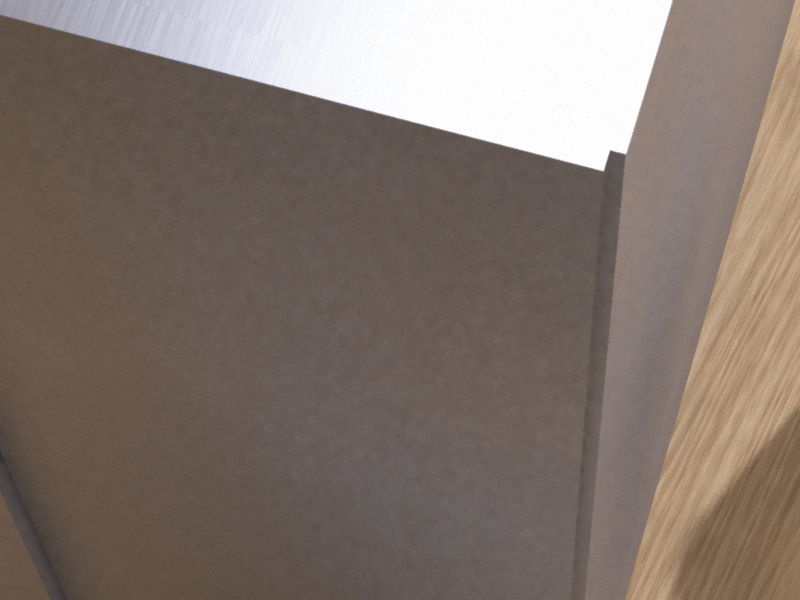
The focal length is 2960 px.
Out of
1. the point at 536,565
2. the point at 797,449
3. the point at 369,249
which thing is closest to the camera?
the point at 369,249

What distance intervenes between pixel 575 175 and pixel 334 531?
1.002ft

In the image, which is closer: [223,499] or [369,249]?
[369,249]

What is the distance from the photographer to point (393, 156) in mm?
651

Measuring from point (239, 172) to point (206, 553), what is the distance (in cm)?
31.8

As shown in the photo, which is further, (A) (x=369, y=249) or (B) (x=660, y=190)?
(B) (x=660, y=190)

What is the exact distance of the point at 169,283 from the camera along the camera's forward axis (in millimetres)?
763

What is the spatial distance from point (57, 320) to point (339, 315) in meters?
0.10

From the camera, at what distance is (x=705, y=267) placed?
1.14 metres

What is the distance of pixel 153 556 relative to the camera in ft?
3.29

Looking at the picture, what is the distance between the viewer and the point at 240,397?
2.715 feet

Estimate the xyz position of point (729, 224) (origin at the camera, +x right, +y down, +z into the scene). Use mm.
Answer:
(140, -32, 1254)

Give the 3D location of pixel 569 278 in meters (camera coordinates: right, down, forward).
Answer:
(0.039, -0.005, 0.683)

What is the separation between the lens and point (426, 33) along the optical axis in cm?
64.0

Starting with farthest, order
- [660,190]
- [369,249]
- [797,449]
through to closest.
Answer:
[797,449] > [660,190] > [369,249]

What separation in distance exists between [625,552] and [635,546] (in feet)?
0.23

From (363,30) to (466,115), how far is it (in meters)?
0.03

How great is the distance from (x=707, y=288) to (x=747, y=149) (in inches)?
2.65

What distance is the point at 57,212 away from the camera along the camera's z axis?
2.431ft

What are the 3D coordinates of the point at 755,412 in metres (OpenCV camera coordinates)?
(0.149, 0.047, 1.243)

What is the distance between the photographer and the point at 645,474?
1100 millimetres

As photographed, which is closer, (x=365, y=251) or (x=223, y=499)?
(x=365, y=251)

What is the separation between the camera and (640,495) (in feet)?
3.62
